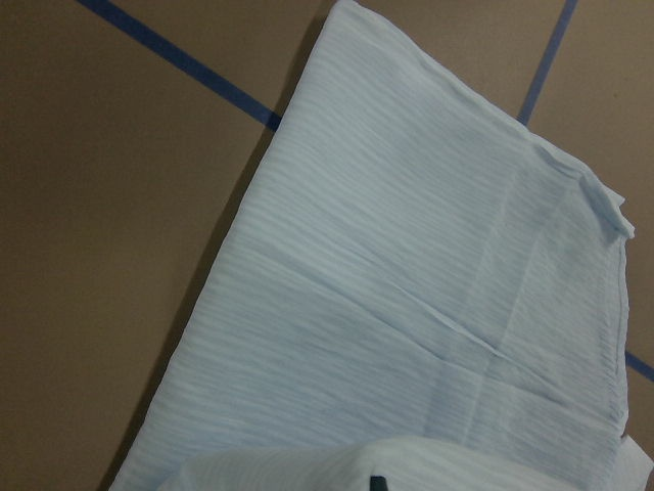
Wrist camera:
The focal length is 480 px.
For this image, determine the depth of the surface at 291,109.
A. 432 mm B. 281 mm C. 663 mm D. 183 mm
B
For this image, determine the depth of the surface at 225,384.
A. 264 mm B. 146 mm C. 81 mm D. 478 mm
A
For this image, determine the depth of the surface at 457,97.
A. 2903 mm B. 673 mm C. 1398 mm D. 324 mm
D
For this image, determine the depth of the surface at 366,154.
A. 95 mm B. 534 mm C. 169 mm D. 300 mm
D
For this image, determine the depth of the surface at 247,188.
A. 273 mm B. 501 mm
A
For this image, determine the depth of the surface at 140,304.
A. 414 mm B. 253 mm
B
